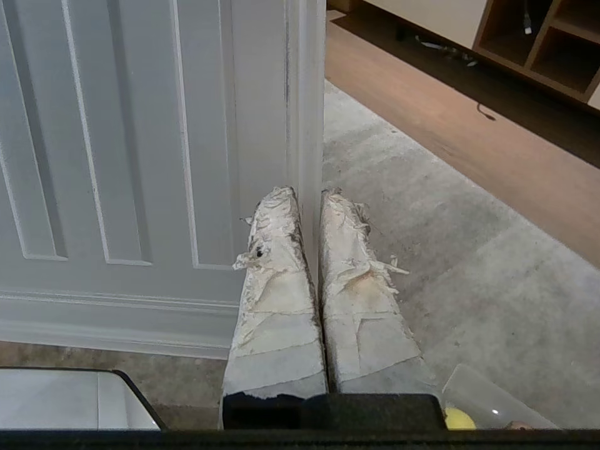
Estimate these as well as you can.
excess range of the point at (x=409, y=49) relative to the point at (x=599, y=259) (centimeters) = 67
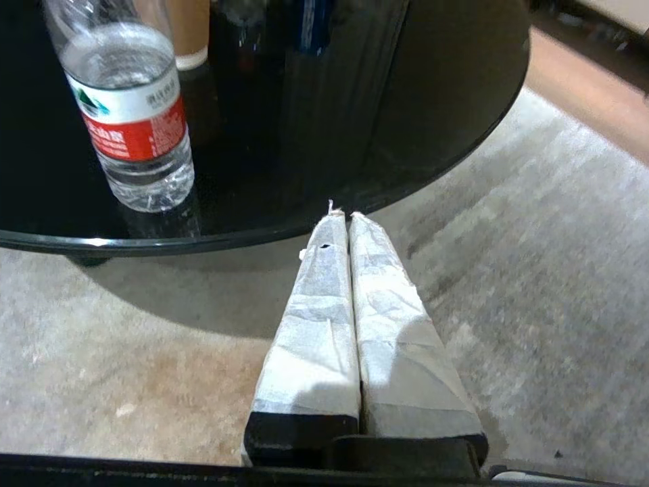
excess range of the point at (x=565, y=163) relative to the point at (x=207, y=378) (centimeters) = 43
